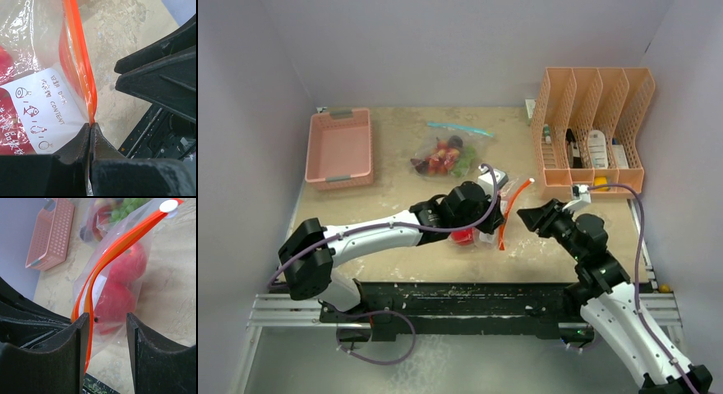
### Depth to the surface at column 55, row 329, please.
The camera is 18 centimetres from the surface at column 55, row 329.

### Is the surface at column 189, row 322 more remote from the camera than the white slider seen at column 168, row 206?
Yes

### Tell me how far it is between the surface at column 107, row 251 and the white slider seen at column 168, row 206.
I get 6 centimetres.

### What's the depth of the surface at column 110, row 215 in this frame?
Looks like 38 centimetres.

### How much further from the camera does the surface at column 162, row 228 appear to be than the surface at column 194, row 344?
10 centimetres, approximately.

